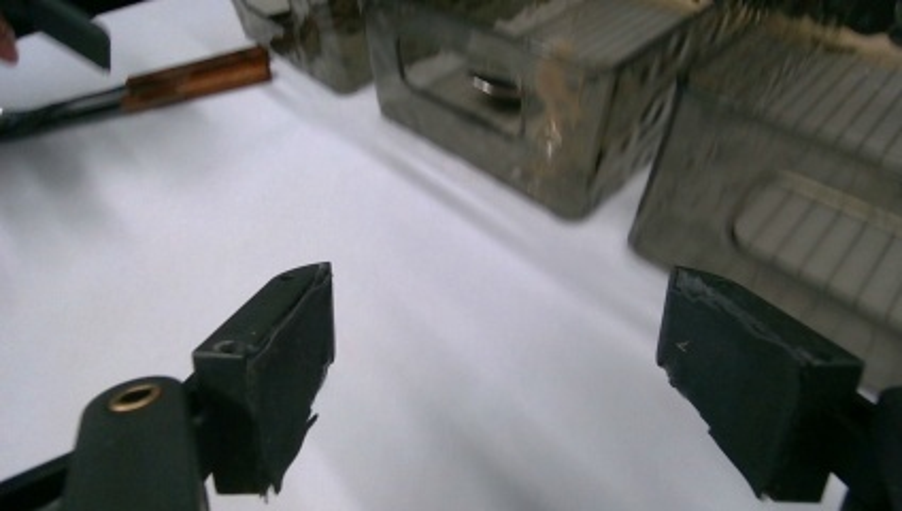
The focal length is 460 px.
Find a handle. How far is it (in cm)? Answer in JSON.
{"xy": [237, 69], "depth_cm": 31.8}
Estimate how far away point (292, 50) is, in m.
0.315
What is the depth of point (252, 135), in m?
0.282
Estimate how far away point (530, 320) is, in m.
0.181
